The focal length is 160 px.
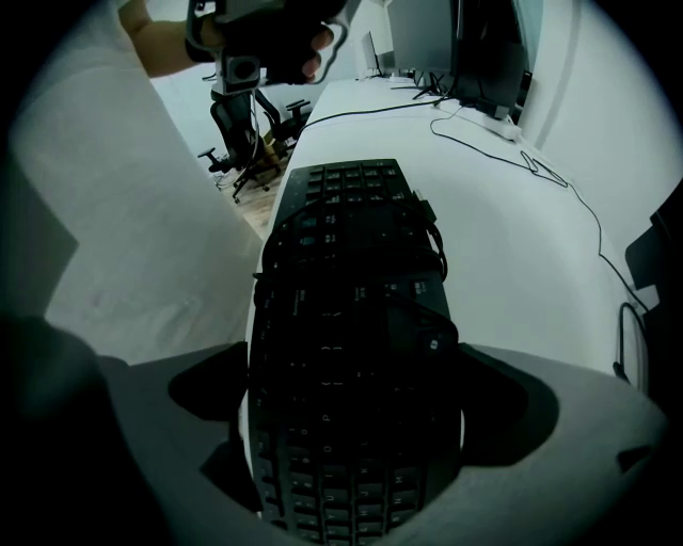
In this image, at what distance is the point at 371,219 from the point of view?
0.399 ft

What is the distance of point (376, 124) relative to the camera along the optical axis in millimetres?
274

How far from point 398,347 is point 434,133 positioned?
0.369 metres

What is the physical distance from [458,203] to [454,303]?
0.383 ft

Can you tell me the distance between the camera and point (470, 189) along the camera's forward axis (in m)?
0.158

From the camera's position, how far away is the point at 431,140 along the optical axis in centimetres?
22.0

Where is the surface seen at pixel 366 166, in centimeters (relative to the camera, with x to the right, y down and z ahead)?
(2.4, -10.5, 14.9)

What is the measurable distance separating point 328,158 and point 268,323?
251 millimetres

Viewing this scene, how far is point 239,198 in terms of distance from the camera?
1.606m

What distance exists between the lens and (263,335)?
3.89 inches

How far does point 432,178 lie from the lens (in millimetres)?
173

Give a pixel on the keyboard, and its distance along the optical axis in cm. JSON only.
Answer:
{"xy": [351, 267], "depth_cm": 10.9}

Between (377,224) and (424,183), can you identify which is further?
(424,183)

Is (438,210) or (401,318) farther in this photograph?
(438,210)

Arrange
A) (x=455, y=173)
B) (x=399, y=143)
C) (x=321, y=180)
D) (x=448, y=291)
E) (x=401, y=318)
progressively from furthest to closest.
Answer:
(x=399, y=143) > (x=455, y=173) > (x=321, y=180) > (x=448, y=291) > (x=401, y=318)

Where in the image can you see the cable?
(431, 230)

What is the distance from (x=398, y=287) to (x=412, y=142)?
27.1 centimetres

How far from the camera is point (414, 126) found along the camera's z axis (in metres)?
0.253

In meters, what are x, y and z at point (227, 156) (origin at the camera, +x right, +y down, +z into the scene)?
(-1.282, -1.246, 1.331)
